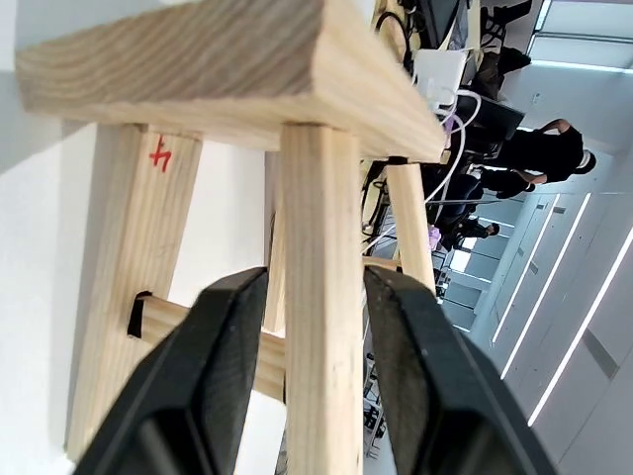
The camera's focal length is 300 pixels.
For the leg near (x=321, y=247) versus the point at (x=37, y=368), the deeper object is the point at (x=37, y=368).
The range from the camera to the point at (x=219, y=258) is 25.8 centimeters.
Of the two, the point at (x=48, y=259) and the point at (x=337, y=426), the one nearest the camera is the point at (x=337, y=426).
The camera depth at the point at (x=268, y=200) is 29.4 centimeters.
The camera is separated from the point at (x=58, y=235) by 14.9 centimeters.
